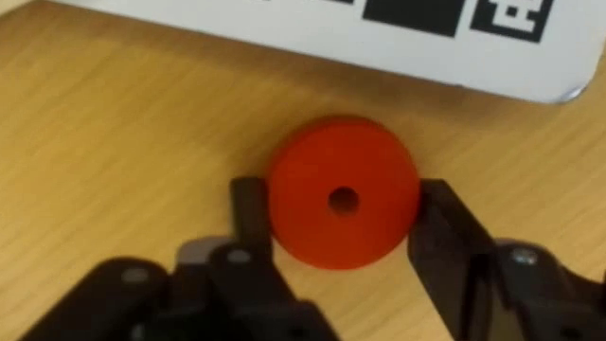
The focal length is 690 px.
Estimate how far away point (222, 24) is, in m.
0.15
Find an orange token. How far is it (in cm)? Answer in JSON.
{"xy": [344, 235], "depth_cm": 16.3}
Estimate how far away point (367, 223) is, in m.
0.16
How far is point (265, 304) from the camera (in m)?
0.11
